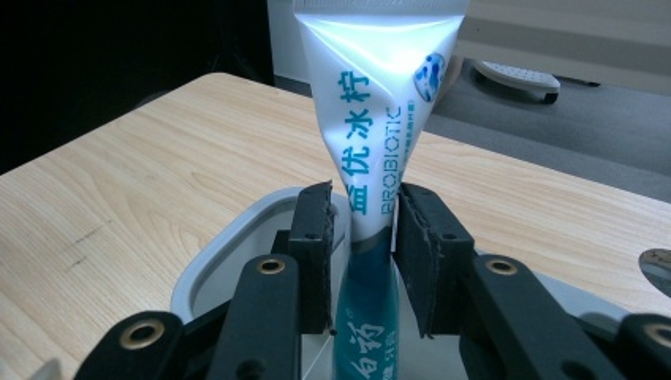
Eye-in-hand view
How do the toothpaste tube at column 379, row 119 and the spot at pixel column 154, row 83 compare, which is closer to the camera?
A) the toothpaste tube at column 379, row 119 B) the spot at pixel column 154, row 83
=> A
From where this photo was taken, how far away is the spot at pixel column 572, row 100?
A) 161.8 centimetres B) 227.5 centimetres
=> A
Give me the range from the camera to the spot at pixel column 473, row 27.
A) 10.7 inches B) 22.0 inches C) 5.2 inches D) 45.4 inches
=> D
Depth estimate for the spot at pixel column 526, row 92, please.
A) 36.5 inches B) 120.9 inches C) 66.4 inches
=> C
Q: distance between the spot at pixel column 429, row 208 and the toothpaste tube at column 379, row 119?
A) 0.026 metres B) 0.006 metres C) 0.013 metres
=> A
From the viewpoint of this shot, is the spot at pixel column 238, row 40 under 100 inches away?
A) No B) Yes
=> B
